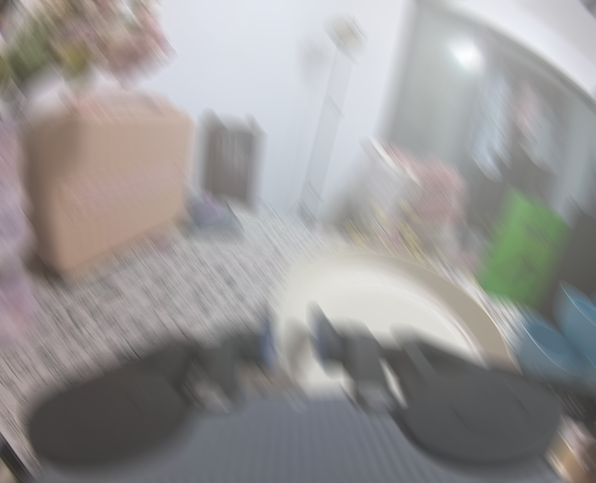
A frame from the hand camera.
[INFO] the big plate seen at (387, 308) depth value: 20.6 centimetres
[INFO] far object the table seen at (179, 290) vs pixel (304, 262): the table seen at (179, 290)
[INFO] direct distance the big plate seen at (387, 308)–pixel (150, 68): 67.8 centimetres
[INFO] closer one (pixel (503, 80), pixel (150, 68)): pixel (150, 68)
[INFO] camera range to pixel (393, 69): 161.1 centimetres
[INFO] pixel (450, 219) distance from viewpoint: 110.3 centimetres
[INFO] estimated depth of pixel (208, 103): 78.2 centimetres
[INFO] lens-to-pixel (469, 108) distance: 165.3 centimetres
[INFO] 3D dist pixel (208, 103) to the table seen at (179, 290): 67.3 centimetres
